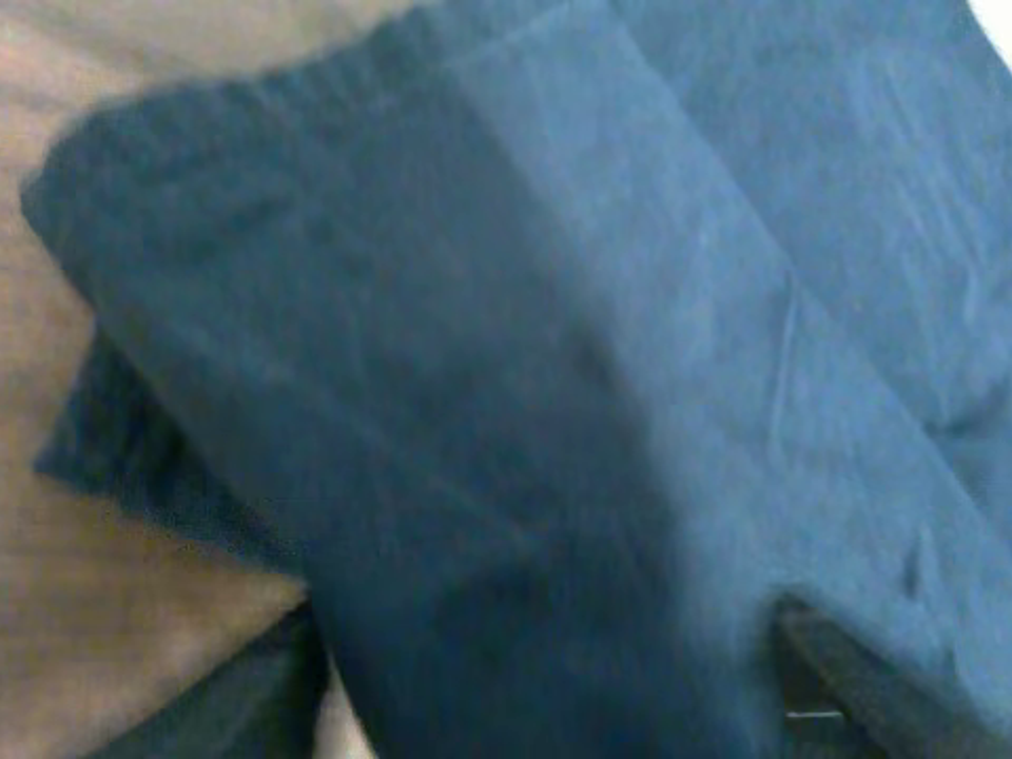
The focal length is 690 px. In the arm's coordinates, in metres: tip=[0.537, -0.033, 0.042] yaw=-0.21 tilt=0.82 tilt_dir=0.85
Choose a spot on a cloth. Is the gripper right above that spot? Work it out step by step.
Cloth: pixel (635, 323)
Where the gripper would land: (477, 607)
Gap right in the image ≈ 0.045 m
Gap up in the image ≈ 0.063 m
Image right, in the arm's axes = (cos(yaw), sin(yaw)) = (cos(-0.21), sin(-0.21)) = (0.978, -0.208)
Image up, in the arm's axes = (-sin(yaw), cos(yaw)) = (0.208, 0.978)
Move = gap right · image right + gap up · image up = 0.045 · (0.978, -0.208) + 0.063 · (0.208, 0.978) = (0.057, 0.052) m
Goal = tip + move = (0.537, -0.033) + (0.057, 0.052) = (0.594, 0.019) m
Distance to move = √(0.057² + 0.052²) = 0.077 m
Lined up (within 0.02 m)? 0.077 ≥ 0.02, so no
